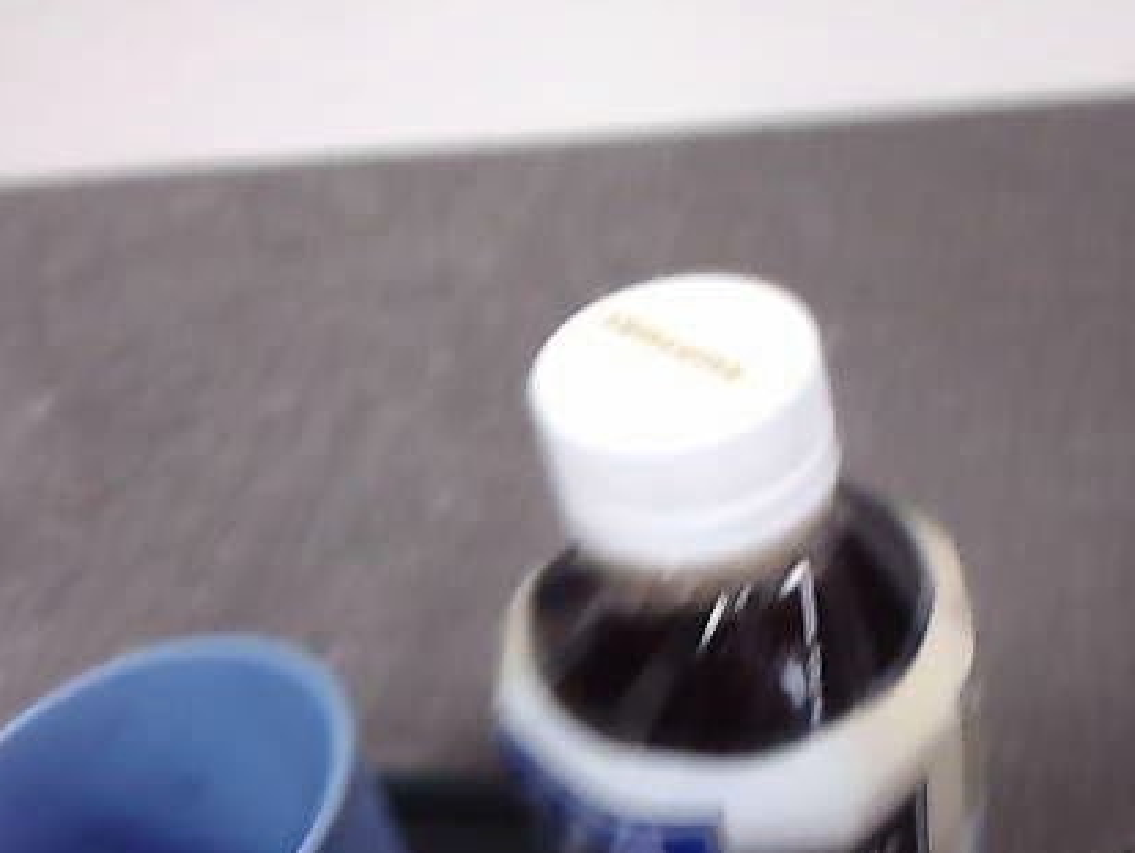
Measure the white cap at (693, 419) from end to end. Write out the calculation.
Physical size: about 3.0 cm
Opposite edges: (542, 450), (830, 393)
Apparent size = sqrt((830 - 542)^2 + (450 - 393)^2) = 294 px
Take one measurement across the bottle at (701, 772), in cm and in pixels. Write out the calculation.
Physical size: about 5.4 cm
Opposite edges: (520, 782), (974, 757)
Apparent size = sqrt((974 - 520)^2 + (782 - 757)^2) = 455 px
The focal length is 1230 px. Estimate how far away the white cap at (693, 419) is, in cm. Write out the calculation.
Distance = focal length * physical size / apparent size = 1230 * 3.0 / 294 = 12.6 cm
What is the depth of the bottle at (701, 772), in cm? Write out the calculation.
Distance = focal length * physical size / apparent size = 1230 * 5.4 / 455 = 14.6 cm
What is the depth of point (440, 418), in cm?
48.1
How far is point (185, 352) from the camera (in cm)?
54.1
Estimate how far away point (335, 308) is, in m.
0.55
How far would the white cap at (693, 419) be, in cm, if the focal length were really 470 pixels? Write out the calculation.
Distance = focal length * physical size / apparent size = 470 * 3.0 / 294 = 4.8 cm
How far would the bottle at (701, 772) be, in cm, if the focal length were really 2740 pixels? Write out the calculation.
Distance = focal length * physical size / apparent size = 2740 * 5.4 / 455 = 32.5 cm
